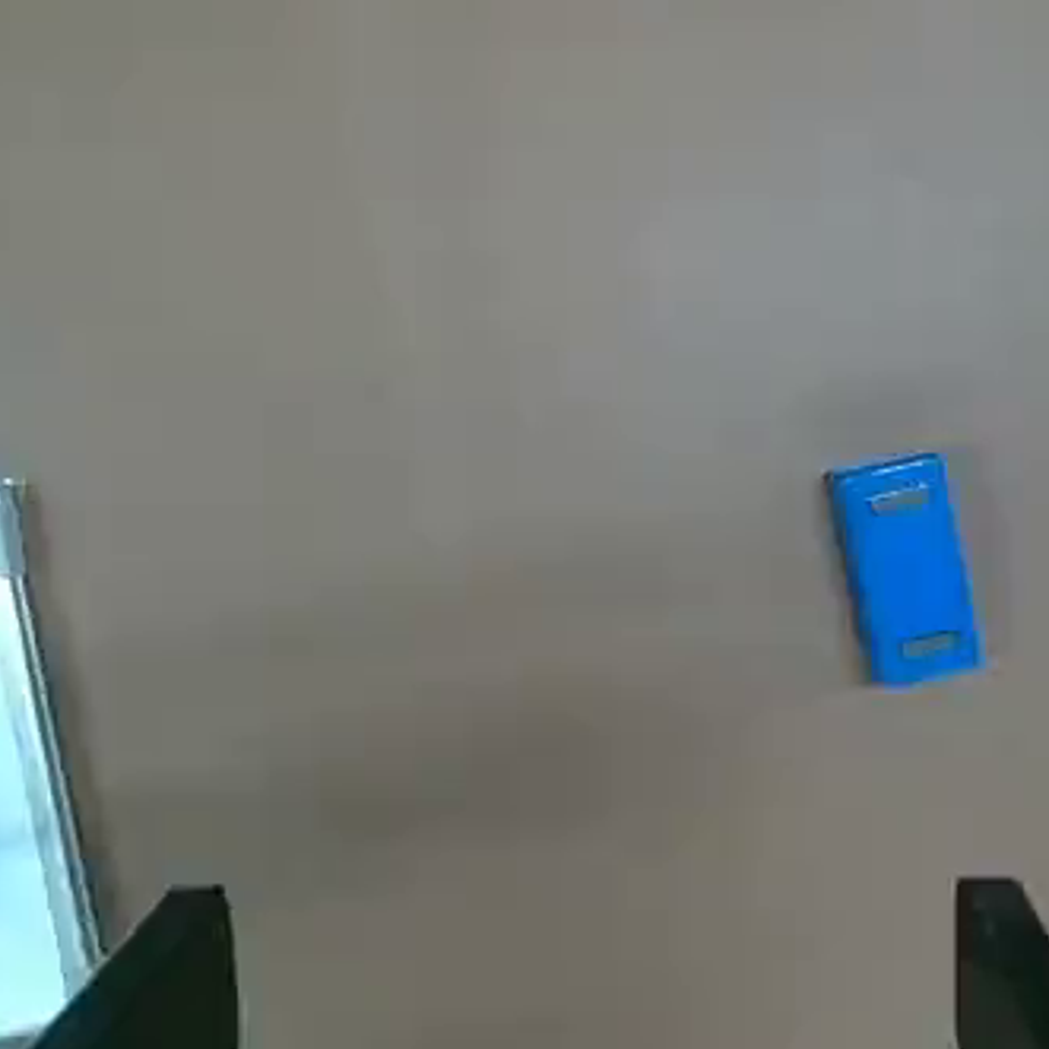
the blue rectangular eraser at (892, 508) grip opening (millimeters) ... 55
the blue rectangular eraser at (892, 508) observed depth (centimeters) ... 60
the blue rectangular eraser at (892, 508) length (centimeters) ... 11
